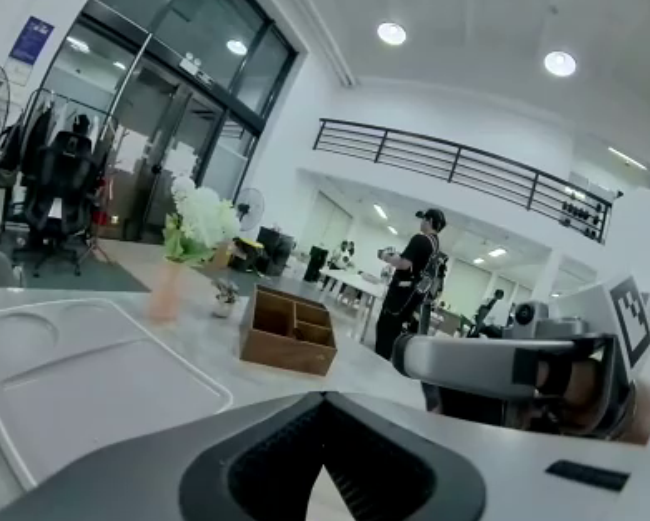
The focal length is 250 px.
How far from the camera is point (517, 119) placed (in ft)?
12.910

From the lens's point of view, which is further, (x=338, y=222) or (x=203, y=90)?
(x=338, y=222)

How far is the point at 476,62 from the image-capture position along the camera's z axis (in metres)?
3.519

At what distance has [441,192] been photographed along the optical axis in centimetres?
432.8

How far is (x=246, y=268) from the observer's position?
417.4 centimetres

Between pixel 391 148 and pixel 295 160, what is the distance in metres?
2.031

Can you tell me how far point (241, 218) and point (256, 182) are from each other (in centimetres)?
75.4

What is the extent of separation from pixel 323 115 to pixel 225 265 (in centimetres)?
407.3

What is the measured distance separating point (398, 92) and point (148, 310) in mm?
6154

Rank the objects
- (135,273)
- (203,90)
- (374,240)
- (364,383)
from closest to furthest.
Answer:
(364,383) → (135,273) → (203,90) → (374,240)

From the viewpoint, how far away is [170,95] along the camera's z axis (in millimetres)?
2810

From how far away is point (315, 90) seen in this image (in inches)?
188.96

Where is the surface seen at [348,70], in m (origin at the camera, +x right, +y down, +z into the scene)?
(0.531, -4.191, 4.793)

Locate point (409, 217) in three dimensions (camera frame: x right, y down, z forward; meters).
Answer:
(1.924, -0.987, 5.509)

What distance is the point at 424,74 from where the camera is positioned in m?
4.286

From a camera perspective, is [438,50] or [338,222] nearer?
[438,50]

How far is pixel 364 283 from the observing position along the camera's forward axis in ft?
8.615

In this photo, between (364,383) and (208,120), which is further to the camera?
(208,120)

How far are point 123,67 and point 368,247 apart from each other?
5760 mm

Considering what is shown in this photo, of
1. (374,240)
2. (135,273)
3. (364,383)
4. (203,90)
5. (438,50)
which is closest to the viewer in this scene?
(364,383)

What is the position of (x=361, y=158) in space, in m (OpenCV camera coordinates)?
(0.759, -2.099, 4.962)

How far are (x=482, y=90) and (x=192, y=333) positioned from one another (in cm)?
605.2

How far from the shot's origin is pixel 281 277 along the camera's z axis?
5.148 meters
